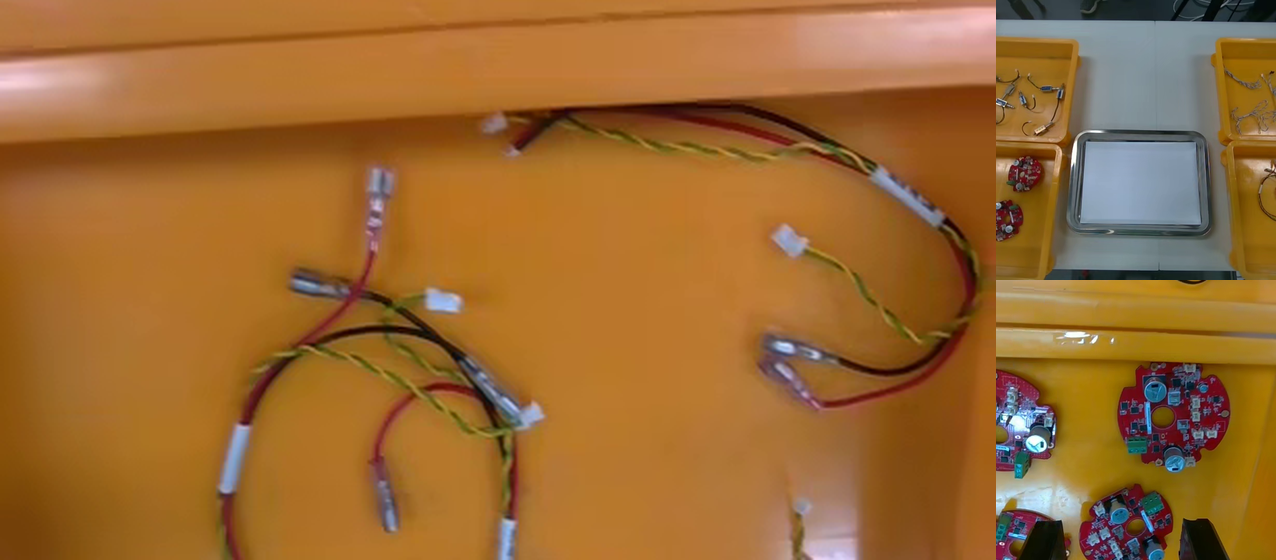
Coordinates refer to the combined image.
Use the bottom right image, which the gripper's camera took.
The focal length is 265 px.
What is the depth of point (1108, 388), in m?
0.21
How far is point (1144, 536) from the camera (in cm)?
25.5
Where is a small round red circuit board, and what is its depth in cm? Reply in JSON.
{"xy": [1125, 527], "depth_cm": 24.6}
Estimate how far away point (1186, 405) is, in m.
0.21
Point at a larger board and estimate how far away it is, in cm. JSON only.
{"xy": [1174, 414], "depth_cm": 21.8}
